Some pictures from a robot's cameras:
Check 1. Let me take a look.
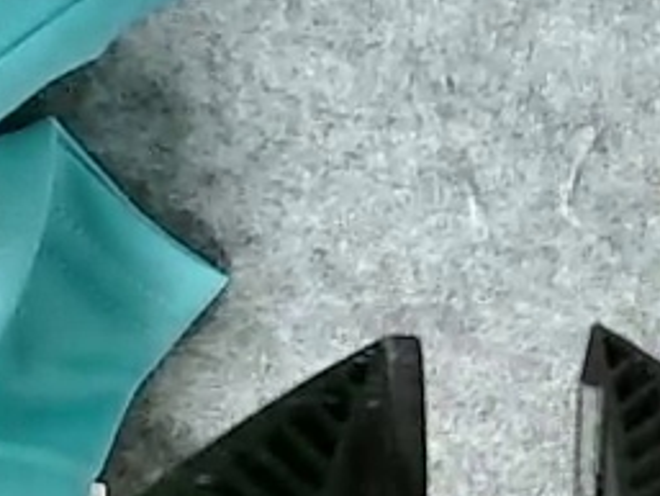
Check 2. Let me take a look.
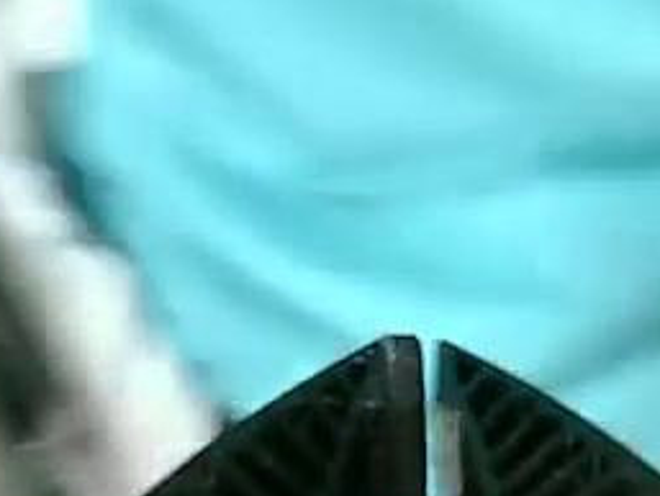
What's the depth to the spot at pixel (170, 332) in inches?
9.5 inches.
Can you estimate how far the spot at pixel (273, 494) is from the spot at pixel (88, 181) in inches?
5.7 inches.
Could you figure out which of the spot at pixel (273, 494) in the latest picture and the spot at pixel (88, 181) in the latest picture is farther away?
The spot at pixel (88, 181) in the latest picture.
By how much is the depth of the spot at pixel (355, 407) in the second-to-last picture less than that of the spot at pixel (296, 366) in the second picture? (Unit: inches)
4.4 inches.
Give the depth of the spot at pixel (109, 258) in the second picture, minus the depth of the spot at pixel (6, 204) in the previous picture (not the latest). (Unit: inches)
1.6 inches.
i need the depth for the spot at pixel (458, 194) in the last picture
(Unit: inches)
8.9 inches.
